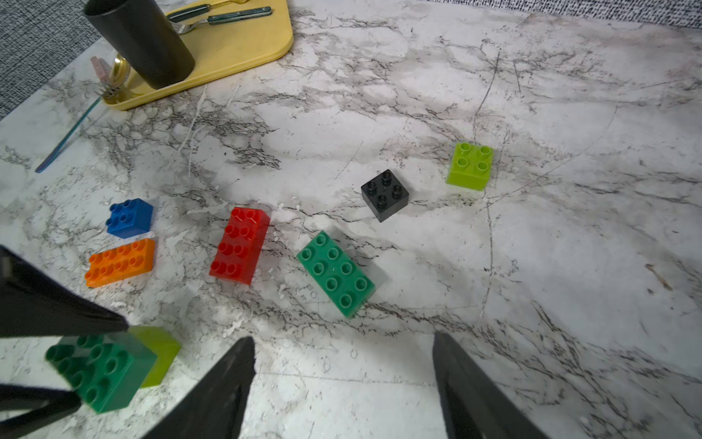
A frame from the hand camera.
Operator: Suppose the orange brick @ (128, 261) gets towed away from the dark green brick @ (330, 266). Which side of the orange brick @ (128, 261) is at the back, left or right?
Robot: Right
Operator: If y coordinates were measured upward from the bottom edge of the photo, which of the lime brick @ (471, 162) or the orange brick @ (128, 261) would have the smaller y?
Robot: The orange brick
Operator: With x counting up from the image's left edge, would assigning the dark green brick @ (330, 266)'s x to the lime brick @ (471, 162) by mistake give an x that is too large or too small?
Robot: Too small
Operator: To tow the lime brick @ (471, 162) farther from the orange brick @ (128, 261), which way should the robot drag it, right or left?
Robot: Right
